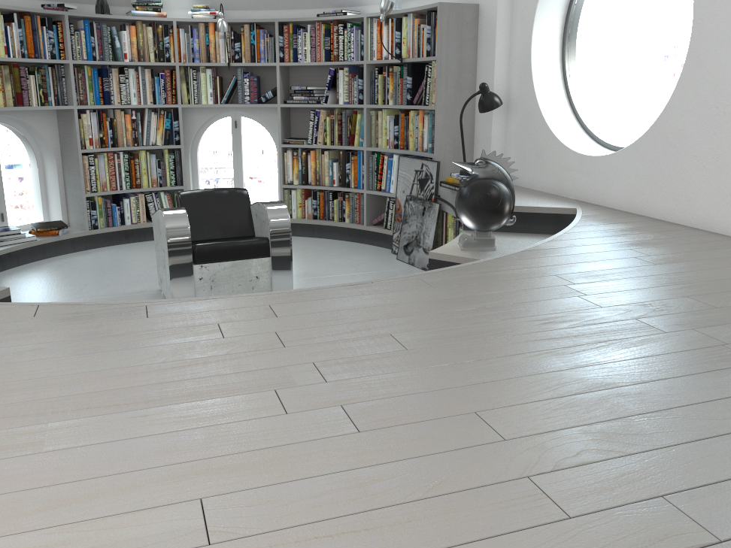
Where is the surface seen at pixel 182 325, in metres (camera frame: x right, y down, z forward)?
(-0.56, 0.16, 2.05)

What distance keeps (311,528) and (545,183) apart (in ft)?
13.2

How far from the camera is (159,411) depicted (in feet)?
4.95

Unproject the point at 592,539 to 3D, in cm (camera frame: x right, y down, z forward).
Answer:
(36, 43, 109)

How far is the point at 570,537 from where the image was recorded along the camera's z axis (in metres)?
1.09

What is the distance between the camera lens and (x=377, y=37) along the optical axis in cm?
571

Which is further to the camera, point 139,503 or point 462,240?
point 462,240

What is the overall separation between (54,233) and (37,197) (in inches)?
419

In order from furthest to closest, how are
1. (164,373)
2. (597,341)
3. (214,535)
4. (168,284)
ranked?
(168,284) → (597,341) → (164,373) → (214,535)

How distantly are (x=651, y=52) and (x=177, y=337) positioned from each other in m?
32.0

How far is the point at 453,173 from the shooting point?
4.97 m

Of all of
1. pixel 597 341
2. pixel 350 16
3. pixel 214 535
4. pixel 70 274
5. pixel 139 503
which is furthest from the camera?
pixel 350 16

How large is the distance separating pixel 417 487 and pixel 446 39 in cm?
446

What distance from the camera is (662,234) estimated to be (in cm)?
334

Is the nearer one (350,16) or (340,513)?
(340,513)

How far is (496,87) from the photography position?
5026 mm

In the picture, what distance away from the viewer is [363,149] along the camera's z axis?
19.8 ft

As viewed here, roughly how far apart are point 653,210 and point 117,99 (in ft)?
15.2

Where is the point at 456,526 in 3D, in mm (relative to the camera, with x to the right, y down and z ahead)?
(150, 417, 1118)

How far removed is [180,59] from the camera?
6142mm

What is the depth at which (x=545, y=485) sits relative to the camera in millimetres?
1232

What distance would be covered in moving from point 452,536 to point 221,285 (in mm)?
3465

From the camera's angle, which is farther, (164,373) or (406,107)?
(406,107)
